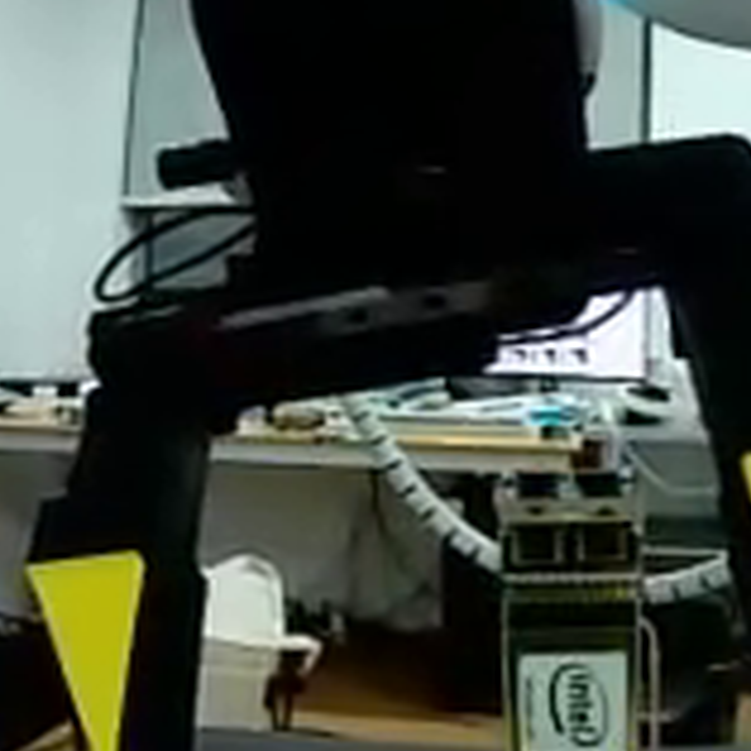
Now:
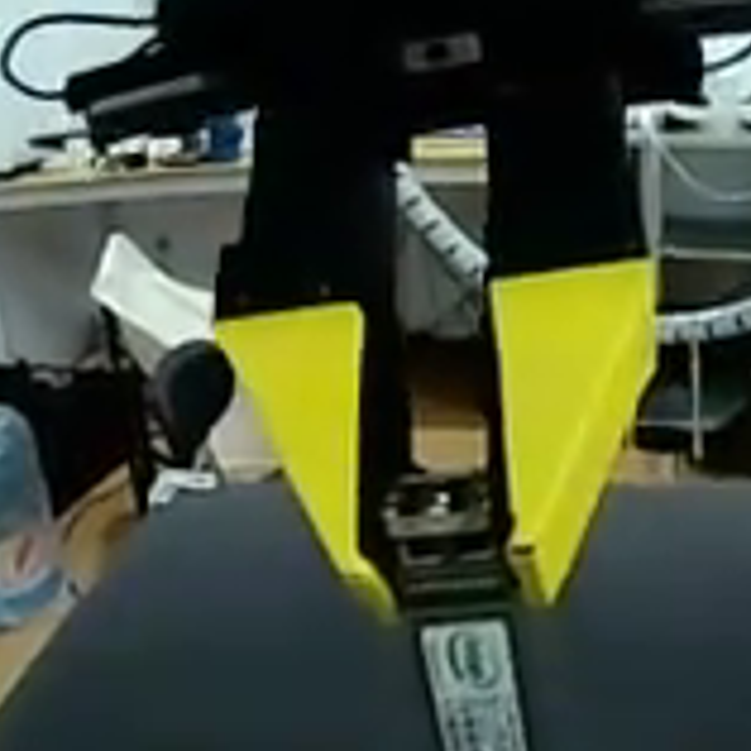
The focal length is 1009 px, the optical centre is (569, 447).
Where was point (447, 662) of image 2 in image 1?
moved
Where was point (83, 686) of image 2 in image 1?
out of view
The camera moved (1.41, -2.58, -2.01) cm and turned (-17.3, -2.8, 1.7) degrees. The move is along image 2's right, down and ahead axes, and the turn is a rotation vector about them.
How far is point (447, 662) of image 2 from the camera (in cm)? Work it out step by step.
Same point in image 1: it moved, so can't triangulate
Estimated depth ≈ 14.2 cm
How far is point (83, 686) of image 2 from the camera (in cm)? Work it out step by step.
Same point in image 1: out of view, so can't triangulate
Estimated depth ≈ 43.5 cm
